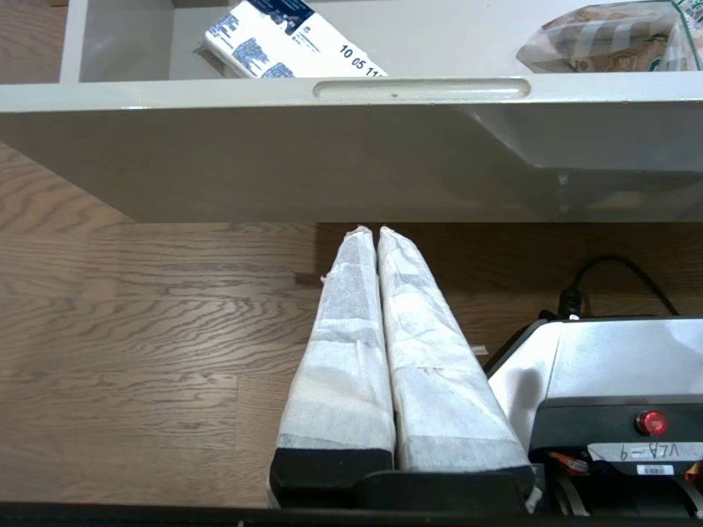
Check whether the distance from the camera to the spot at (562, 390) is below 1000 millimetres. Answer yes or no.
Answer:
yes
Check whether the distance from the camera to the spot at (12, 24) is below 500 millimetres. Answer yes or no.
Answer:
no
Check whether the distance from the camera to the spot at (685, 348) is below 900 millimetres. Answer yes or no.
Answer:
yes
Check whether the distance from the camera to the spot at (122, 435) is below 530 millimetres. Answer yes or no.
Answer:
no
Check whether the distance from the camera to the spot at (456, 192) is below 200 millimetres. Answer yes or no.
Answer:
no
